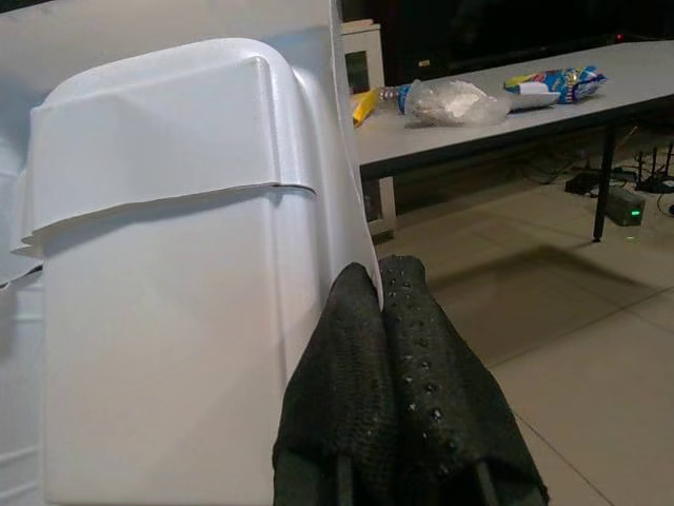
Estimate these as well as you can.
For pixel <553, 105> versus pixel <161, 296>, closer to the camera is pixel <161, 296>.
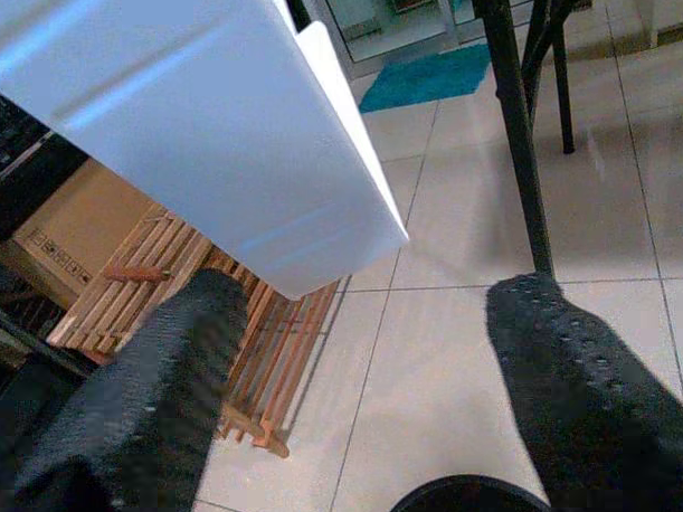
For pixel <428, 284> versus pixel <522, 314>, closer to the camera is pixel <522, 314>.
